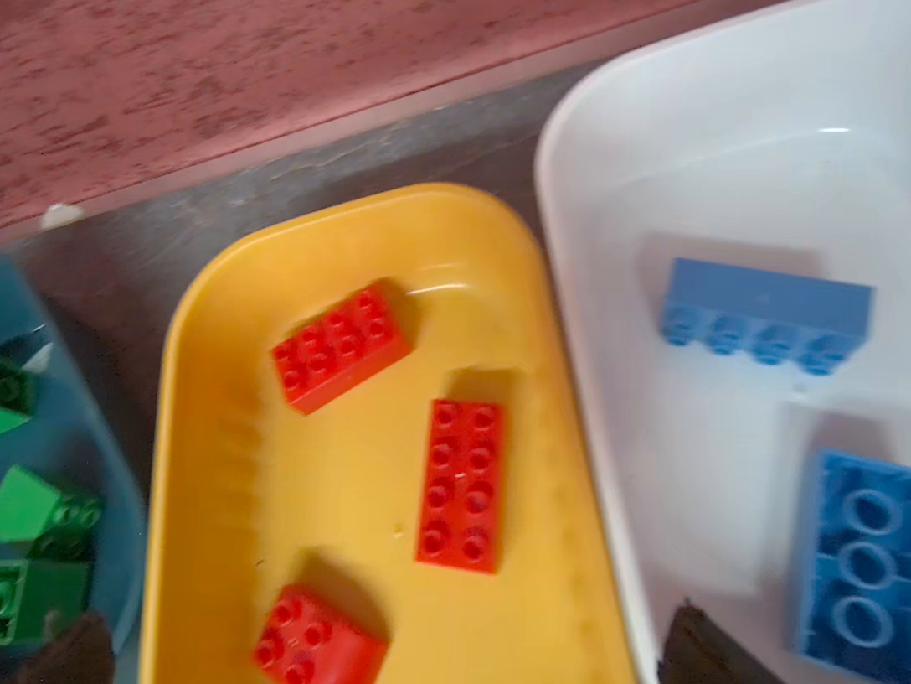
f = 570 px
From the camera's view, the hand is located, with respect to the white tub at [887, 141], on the left.
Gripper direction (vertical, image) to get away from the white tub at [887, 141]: down.
